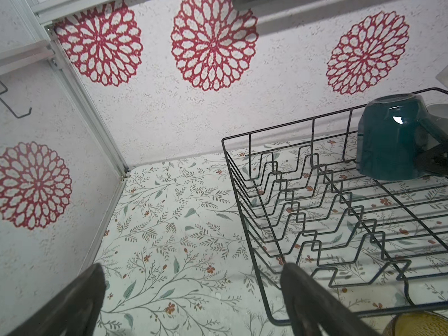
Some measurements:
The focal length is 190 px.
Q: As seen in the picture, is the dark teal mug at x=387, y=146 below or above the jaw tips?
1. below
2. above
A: 2.
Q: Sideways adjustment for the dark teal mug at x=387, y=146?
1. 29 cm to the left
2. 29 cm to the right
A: 2.
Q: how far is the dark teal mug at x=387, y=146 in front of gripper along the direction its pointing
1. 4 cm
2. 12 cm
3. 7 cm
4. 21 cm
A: 4.
